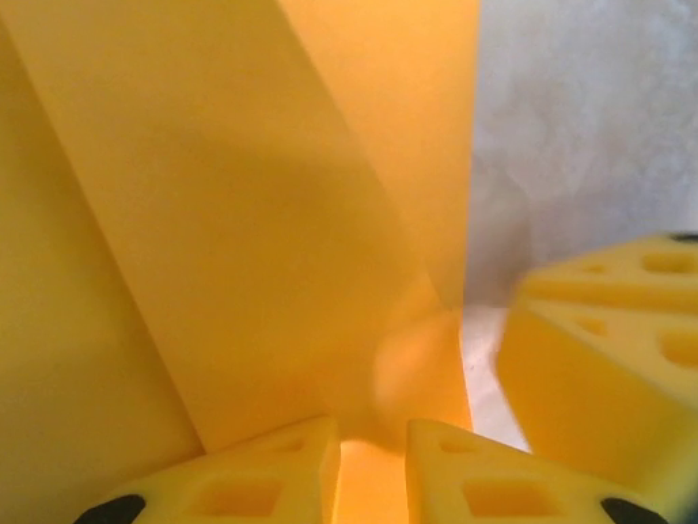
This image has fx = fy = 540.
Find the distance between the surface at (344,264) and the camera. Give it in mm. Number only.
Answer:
82
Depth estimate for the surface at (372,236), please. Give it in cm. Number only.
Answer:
8.3
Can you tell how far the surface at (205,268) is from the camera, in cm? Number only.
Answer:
6.9
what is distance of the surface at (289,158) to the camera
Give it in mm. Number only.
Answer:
71
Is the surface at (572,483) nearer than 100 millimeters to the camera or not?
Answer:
Yes
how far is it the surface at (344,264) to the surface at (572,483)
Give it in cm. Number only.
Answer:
4.3
